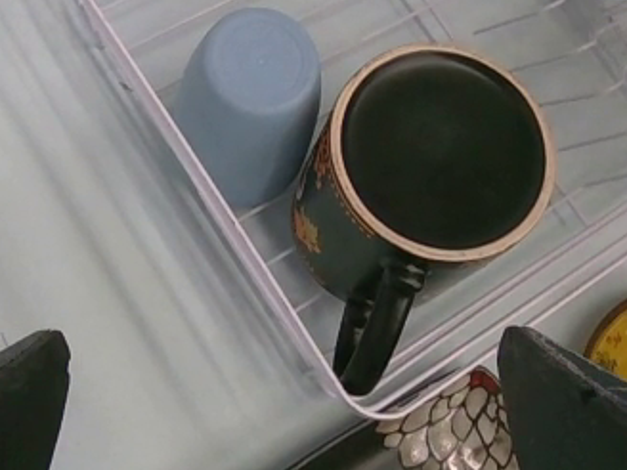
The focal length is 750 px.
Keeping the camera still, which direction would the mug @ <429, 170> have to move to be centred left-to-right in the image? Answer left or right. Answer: left
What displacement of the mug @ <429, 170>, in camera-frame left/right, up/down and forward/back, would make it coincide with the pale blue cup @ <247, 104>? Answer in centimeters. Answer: left: 7.9, then up: 2.8, then back: 0.4
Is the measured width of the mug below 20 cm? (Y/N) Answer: Y.
